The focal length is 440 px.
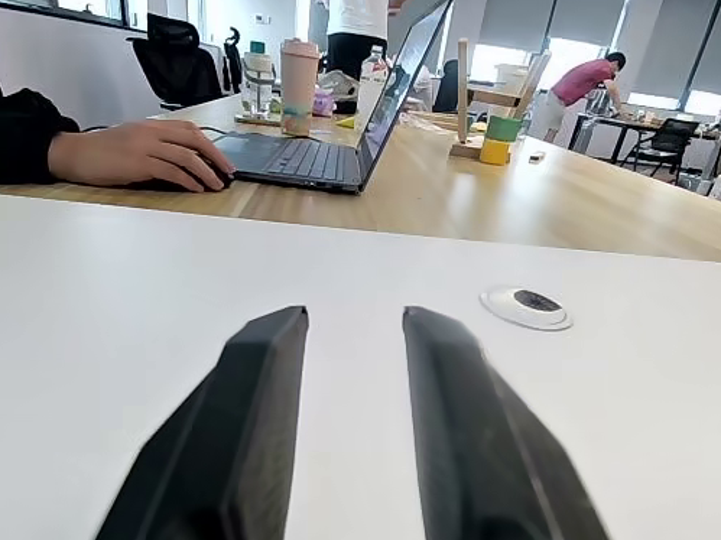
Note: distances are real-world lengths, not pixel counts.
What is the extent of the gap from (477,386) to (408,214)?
0.440m

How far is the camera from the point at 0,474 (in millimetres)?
133

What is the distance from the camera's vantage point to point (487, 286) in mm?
312

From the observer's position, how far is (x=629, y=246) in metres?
0.519

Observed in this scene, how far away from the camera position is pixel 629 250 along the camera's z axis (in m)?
0.505

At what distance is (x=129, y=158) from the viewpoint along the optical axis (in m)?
0.420

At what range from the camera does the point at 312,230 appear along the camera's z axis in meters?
0.363

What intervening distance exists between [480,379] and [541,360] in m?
0.192

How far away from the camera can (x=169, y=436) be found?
0.059 metres

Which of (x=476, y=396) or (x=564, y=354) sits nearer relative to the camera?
(x=476, y=396)

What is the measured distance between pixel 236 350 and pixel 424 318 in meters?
0.036

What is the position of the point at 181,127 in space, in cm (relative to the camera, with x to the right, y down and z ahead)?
(-18.6, -14.8, 44.9)

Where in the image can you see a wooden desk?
(561, 194)

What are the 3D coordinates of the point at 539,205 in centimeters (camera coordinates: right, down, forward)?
(24.7, -8.9, 61.9)

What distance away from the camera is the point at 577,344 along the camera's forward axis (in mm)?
259

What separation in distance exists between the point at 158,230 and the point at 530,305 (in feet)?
0.879

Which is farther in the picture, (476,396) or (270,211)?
(270,211)

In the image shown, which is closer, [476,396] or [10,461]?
[476,396]
